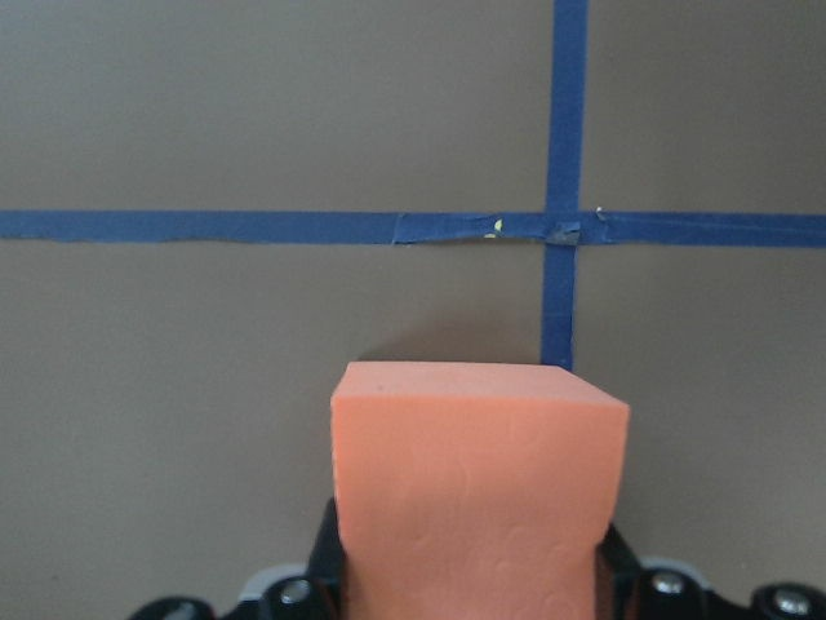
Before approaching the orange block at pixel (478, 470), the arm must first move 0.1 cm to the right and 2.8 cm up.
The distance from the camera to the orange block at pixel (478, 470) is 12.5 cm.
